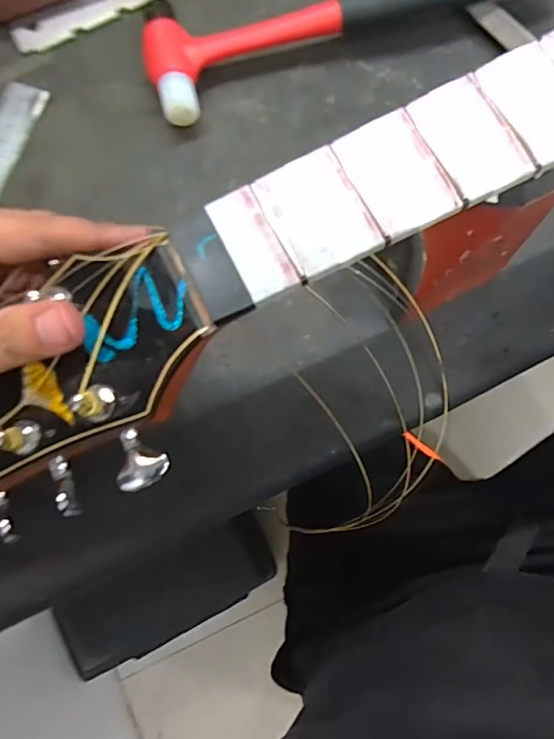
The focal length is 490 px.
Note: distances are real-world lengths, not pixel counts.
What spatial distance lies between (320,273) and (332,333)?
4.02 inches

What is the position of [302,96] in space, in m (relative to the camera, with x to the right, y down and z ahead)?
(0.017, -0.171, 0.315)

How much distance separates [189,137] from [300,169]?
15.7cm

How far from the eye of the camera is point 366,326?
0.913ft

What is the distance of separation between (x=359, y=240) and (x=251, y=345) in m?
0.115

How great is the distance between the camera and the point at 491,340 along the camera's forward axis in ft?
0.891

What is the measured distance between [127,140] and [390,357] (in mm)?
207

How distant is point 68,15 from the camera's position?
1.106 ft

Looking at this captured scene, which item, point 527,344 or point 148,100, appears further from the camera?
point 148,100

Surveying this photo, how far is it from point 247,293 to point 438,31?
26.0 centimetres

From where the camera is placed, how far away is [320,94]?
1.030ft

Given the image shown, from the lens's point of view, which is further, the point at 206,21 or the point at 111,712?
the point at 111,712

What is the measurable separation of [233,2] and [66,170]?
15.5 cm

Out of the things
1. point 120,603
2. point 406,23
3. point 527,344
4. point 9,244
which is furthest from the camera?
point 120,603

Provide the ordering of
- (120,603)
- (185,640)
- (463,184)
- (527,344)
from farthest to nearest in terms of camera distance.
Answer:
(185,640) > (120,603) > (527,344) > (463,184)

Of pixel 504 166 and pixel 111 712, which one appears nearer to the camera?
pixel 504 166

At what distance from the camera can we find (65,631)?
827 mm

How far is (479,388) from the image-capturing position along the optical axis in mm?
270

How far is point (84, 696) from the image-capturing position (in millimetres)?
857

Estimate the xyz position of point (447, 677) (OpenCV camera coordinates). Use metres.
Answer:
(0.087, 0.156, 0.238)

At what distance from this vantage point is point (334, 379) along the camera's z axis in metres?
0.277

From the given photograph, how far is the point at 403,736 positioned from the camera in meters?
0.204

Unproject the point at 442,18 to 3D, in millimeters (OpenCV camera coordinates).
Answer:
(108, -225, 315)
